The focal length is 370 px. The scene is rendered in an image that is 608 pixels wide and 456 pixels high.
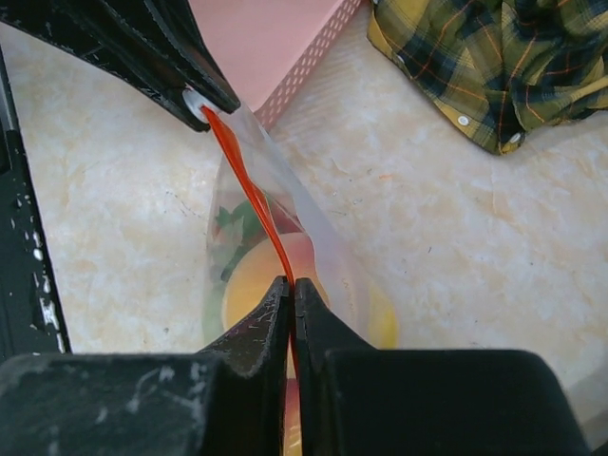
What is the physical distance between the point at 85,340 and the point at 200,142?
228 millimetres

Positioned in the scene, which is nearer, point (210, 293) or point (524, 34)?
point (210, 293)

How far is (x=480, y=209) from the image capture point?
404 millimetres

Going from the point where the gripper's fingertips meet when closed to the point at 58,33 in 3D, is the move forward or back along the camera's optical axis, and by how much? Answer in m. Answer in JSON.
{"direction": "back", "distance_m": 0.039}

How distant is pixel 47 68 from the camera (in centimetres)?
41.9

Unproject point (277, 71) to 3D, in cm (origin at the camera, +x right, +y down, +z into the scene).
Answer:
(-3.1, -18.8, 43.7)

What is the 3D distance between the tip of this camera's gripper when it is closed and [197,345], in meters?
0.24

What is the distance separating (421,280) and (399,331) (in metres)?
0.06

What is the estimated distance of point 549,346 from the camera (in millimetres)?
368

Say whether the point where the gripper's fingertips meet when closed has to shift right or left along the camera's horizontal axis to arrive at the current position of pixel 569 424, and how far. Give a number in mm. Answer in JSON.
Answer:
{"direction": "right", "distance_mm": 26}

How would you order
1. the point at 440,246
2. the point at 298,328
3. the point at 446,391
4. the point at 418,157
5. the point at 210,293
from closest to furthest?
the point at 446,391 < the point at 298,328 < the point at 210,293 < the point at 440,246 < the point at 418,157

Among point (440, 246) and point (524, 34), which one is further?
point (524, 34)

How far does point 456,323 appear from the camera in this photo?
36.9cm

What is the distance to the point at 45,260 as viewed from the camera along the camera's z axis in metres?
0.36

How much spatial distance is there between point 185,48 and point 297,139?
289 mm

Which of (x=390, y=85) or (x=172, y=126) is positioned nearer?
(x=172, y=126)

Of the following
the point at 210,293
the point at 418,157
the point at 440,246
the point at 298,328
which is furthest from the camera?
the point at 418,157

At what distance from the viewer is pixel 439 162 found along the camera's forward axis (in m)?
0.42

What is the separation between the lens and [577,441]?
3.0 centimetres

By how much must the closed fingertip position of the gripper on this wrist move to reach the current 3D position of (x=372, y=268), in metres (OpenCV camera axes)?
(0.074, 0.018, 0.230)

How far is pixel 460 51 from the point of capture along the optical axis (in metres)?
0.42

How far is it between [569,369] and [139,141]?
1.643ft

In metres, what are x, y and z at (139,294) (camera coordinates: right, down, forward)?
(-0.159, 0.062, 0.358)

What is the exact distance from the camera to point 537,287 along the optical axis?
0.38m

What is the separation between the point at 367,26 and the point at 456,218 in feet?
0.87

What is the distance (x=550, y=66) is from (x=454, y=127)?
0.12m

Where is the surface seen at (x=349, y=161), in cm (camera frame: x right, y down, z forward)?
(5.0, -7.6, 41.0)
